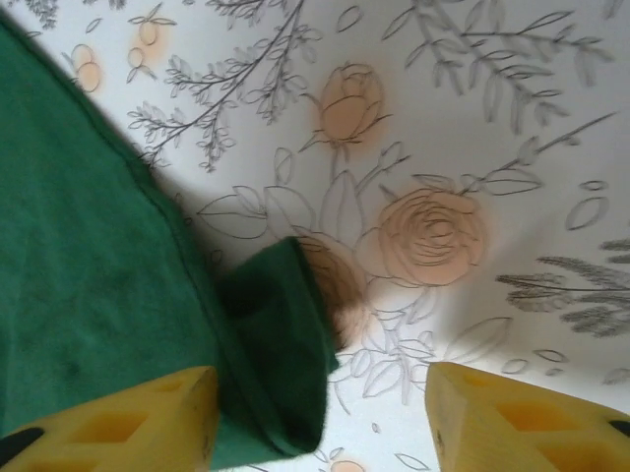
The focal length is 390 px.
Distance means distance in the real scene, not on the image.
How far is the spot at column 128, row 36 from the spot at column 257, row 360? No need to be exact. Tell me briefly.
Estimated: 106 millimeters.

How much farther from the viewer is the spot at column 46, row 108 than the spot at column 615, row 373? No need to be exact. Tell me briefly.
48 millimeters more distance.

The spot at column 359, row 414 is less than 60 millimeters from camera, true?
No

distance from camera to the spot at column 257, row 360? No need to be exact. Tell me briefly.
About 110 millimeters.

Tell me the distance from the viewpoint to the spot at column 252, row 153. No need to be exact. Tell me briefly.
Roughly 111 millimeters.

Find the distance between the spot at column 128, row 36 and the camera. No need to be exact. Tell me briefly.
I'd say 117 millimeters.

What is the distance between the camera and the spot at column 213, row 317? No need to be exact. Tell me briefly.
Around 113 millimeters.

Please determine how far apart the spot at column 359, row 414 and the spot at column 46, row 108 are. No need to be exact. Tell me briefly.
They're about 152 millimeters apart.

